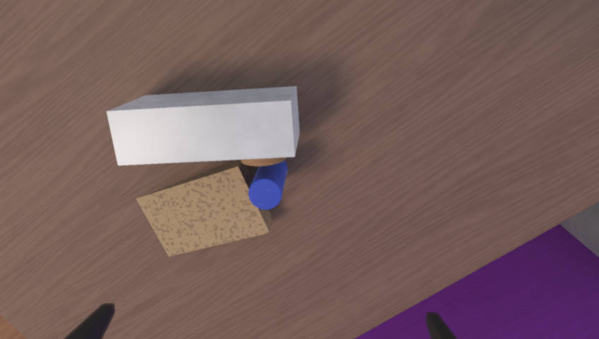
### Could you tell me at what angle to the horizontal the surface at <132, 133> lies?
0°

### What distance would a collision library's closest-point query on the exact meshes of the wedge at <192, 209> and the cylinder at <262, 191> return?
0.9 centimetres

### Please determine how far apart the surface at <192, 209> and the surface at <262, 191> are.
10.7 centimetres

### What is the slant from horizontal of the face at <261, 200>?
0°

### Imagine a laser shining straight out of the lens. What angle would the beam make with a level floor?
71°

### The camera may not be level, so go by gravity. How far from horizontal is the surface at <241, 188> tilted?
14°

